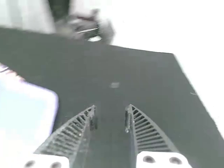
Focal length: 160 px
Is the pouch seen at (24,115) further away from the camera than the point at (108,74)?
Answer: Nope.
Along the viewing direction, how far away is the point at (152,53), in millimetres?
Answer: Approx. 571 millimetres.
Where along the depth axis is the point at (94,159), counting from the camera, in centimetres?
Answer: Approx. 30.7 centimetres.
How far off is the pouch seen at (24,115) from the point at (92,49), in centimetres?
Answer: Approx. 26.5 centimetres.
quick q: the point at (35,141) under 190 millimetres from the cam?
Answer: Nope.
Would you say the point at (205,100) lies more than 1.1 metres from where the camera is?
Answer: Nope.
